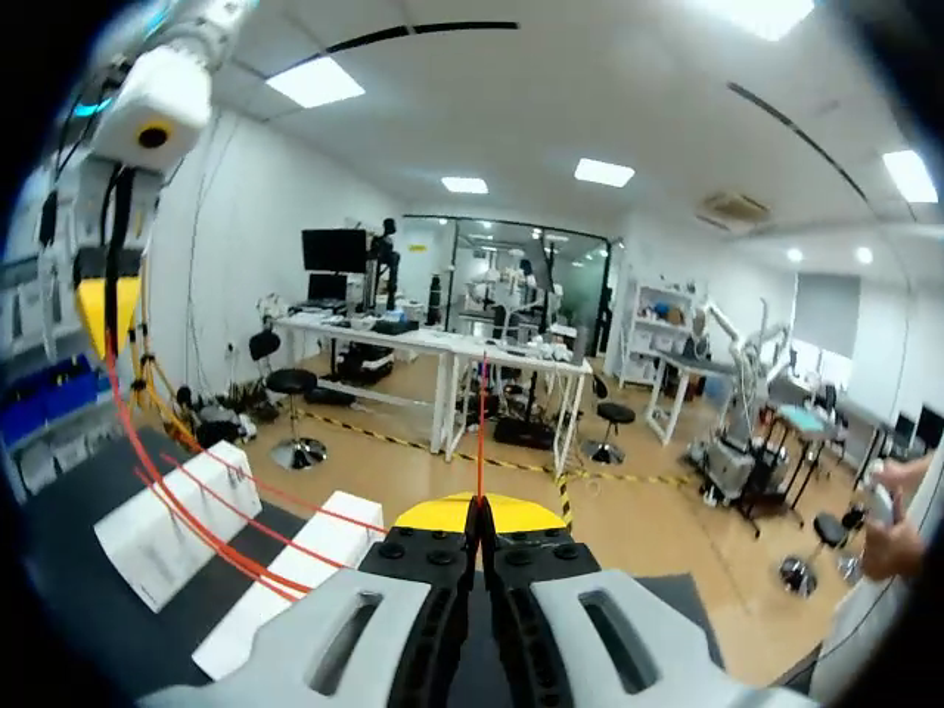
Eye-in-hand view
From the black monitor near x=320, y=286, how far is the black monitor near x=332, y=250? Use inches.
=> 12.8 inches.
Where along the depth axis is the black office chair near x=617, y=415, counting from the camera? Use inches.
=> 80.0 inches.
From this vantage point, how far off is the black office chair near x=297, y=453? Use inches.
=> 65.4 inches.
